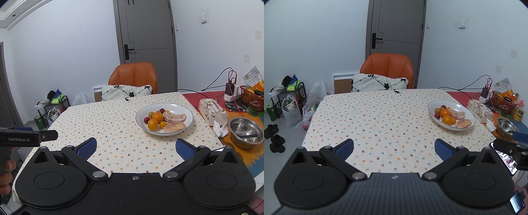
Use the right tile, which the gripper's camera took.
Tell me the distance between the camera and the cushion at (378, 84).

988 mm.

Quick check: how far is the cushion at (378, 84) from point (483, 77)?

951 mm.

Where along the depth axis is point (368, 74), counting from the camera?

993 mm.

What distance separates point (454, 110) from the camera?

515 mm.

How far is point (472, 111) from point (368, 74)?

826 mm.

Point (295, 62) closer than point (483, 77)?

No.

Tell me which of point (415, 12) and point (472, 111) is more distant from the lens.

Point (415, 12).

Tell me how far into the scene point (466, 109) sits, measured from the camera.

488 mm.

